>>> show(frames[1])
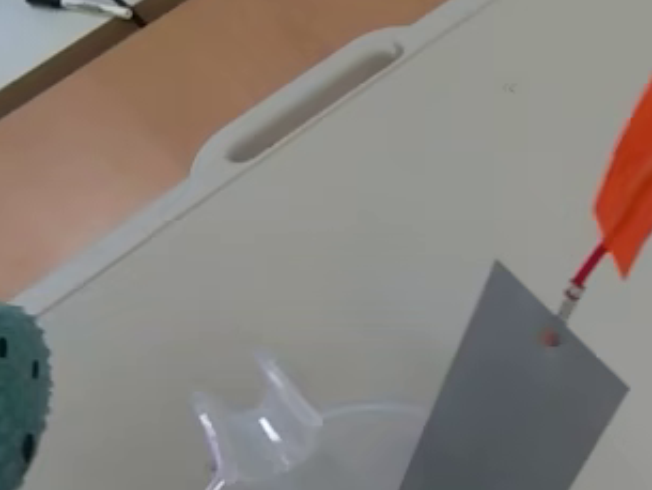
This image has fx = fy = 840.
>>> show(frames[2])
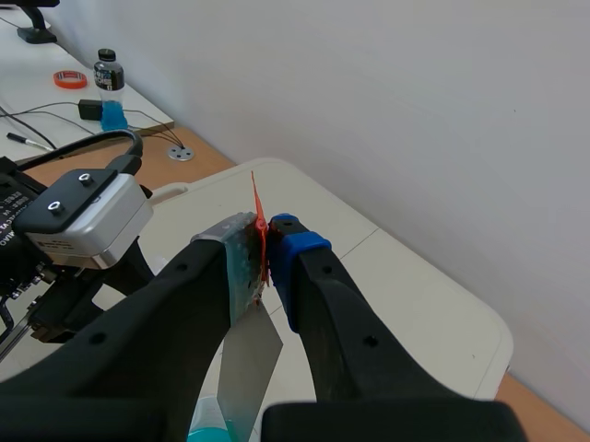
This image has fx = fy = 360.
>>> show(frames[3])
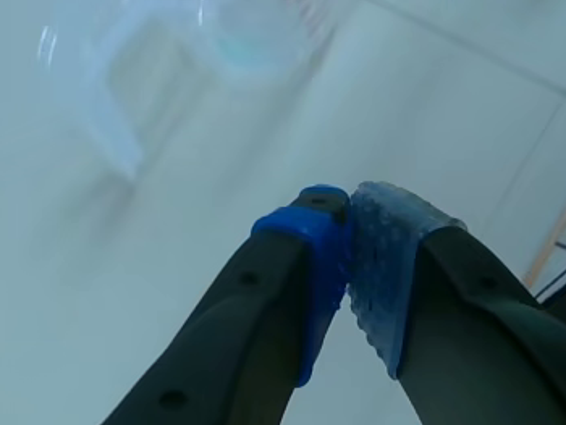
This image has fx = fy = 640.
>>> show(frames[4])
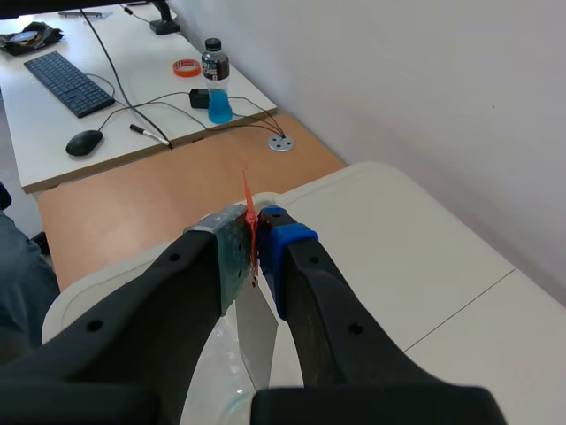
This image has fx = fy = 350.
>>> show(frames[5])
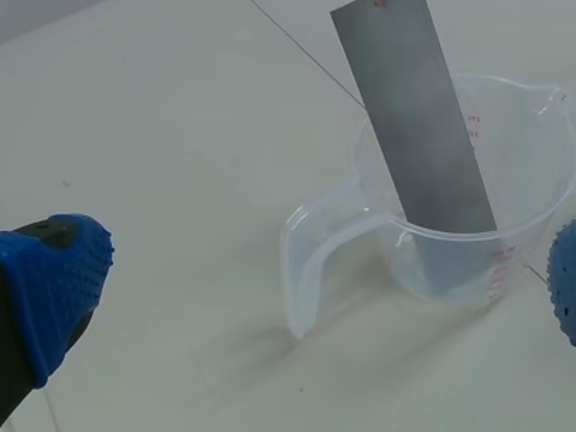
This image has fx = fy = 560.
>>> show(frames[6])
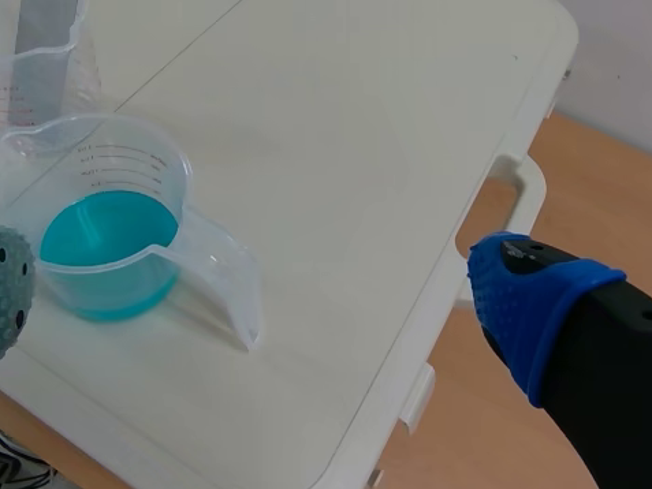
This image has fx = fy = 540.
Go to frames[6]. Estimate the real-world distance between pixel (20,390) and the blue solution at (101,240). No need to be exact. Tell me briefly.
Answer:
Just about 9cm.
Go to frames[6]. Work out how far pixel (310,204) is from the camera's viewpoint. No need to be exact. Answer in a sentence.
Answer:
That's 37cm.
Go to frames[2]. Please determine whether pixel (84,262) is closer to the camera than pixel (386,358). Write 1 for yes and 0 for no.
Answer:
0
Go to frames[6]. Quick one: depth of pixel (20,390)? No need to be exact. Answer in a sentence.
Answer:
The depth is 28cm.
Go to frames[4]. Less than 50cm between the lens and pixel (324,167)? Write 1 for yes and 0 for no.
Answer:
0
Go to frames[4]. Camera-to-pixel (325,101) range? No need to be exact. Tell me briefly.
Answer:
Close to 88cm.
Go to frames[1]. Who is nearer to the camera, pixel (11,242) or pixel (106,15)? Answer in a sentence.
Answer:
I'd say pixel (11,242).
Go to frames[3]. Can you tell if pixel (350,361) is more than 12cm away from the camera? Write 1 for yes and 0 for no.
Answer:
1
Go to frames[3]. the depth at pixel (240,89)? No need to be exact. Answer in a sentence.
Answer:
It's about 28cm away.
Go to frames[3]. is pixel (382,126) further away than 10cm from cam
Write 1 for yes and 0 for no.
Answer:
1
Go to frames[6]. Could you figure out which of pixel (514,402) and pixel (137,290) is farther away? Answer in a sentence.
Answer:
The more distant is pixel (514,402).
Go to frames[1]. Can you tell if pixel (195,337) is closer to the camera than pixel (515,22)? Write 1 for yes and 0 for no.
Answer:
1
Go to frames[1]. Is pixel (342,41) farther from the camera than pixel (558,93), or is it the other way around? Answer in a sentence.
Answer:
Pixel (342,41) lies farther out.
